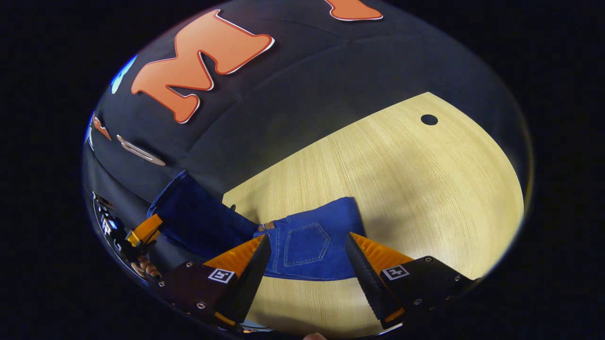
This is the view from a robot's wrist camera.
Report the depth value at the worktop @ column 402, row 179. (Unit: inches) The distance from the camera to the worktop @ column 402, row 179 comes out to 11.8 in.
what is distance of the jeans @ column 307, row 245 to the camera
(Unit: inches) The distance from the camera to the jeans @ column 307, row 245 is 12.0 in.
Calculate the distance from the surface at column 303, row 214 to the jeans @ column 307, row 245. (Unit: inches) The real-world distance between the surface at column 303, row 214 and the jeans @ column 307, row 245 is approximately 3.6 in.
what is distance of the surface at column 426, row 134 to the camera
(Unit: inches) From the look of it, the surface at column 426, row 134 is 12.3 in from the camera.
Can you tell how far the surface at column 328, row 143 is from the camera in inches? The distance between the lens and the surface at column 328, row 143 is 20.5 in.
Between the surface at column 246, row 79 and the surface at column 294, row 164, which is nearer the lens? Looking at the surface at column 294, row 164 and the surface at column 246, row 79, what sits nearer the lens is the surface at column 246, row 79.
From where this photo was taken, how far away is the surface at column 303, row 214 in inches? The camera depth at the surface at column 303, row 214 is 14.6 in.
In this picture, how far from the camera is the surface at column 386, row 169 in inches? The picture puts the surface at column 386, row 169 at a depth of 13.5 in.
